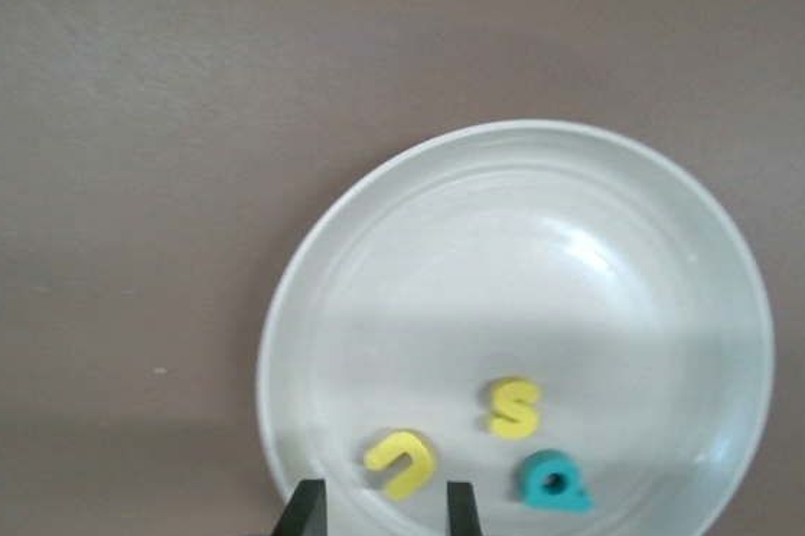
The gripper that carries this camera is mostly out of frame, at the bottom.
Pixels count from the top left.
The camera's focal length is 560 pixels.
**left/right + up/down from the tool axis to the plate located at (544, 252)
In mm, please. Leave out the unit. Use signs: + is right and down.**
(59, -76)

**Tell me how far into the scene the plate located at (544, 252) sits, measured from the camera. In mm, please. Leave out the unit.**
222

